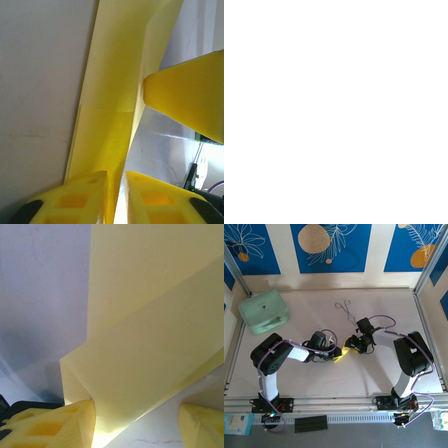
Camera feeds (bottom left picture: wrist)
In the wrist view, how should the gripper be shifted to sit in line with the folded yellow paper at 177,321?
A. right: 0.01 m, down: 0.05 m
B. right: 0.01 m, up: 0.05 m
B.
